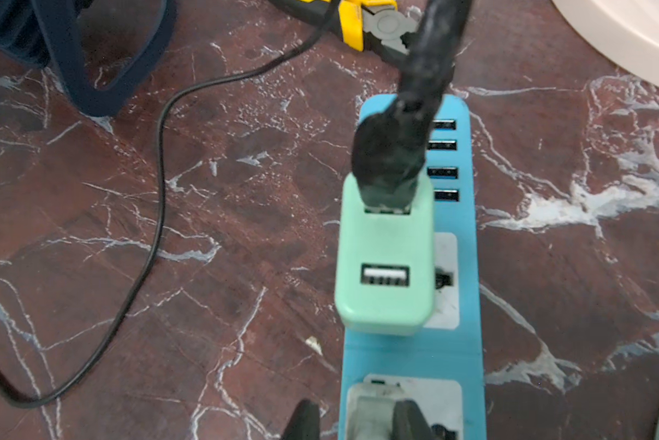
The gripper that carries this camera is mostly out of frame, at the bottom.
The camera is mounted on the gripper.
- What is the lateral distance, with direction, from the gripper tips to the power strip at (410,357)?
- For the fingers to line up with the power strip at (410,357), the hand should shift 1.9 centimetres right.
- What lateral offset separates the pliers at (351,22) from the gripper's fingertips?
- The side-to-side move that centers the gripper on the pliers at (351,22) is 0.3 centimetres left.
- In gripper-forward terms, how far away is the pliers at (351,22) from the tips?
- To be level with the pliers at (351,22), the gripper must still advance 16.2 centimetres.
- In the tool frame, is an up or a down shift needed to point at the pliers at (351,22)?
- In the gripper frame, the vertical direction toward the pliers at (351,22) is up.
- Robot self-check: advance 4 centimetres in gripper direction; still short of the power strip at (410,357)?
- No.
